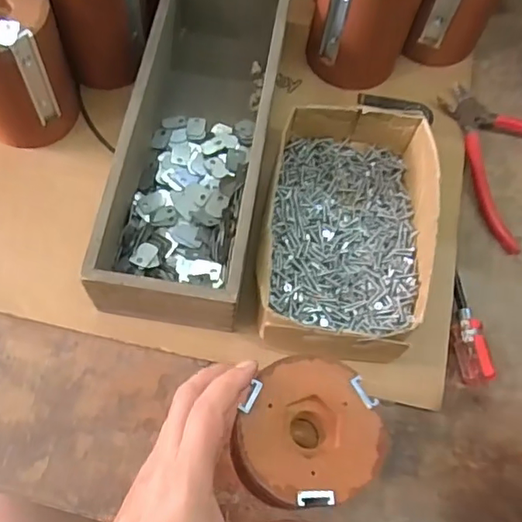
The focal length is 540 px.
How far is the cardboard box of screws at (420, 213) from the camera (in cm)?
39.6
